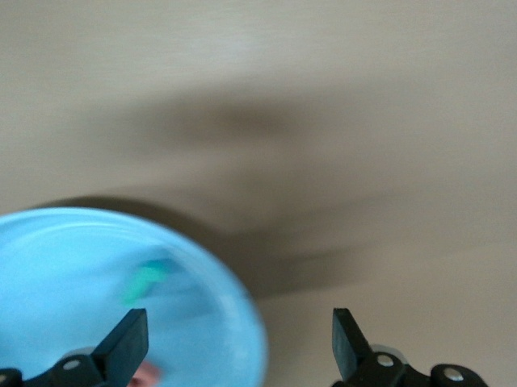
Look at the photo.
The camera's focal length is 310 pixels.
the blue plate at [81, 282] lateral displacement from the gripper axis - Left: 9.8 cm
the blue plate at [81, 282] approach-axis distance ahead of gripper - 2.5 cm
